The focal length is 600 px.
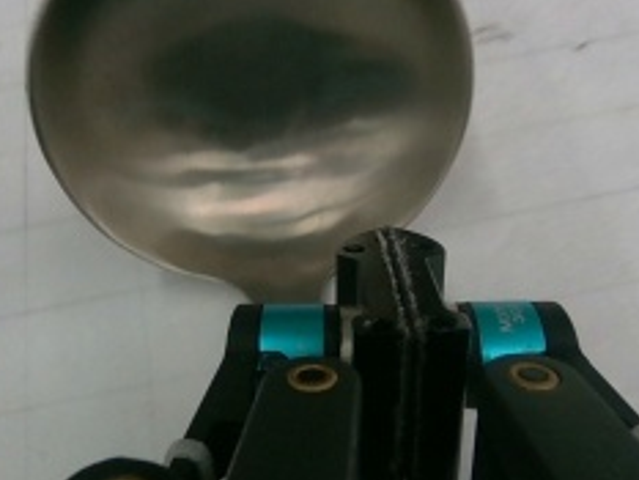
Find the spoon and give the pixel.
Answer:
(248, 119)

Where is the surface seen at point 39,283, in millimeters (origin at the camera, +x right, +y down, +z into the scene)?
(-57, 9, 122)

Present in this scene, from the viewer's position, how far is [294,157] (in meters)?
0.106

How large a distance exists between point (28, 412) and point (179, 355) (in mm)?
30

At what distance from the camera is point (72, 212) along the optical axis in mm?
129

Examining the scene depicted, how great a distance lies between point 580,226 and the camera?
0.120 meters

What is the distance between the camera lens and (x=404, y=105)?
107 mm

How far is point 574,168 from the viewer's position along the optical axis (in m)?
0.125

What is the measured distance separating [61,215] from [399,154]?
0.241 feet

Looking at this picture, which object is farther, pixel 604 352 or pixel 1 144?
pixel 1 144

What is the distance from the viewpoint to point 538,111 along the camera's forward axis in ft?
0.433

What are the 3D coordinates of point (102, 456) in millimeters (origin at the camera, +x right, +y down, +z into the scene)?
(-39, 39, 107)

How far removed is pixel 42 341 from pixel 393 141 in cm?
7.8

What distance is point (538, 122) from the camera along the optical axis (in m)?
0.131

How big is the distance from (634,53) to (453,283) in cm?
7.2

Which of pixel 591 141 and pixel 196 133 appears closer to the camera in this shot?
pixel 196 133

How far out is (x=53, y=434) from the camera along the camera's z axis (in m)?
0.109
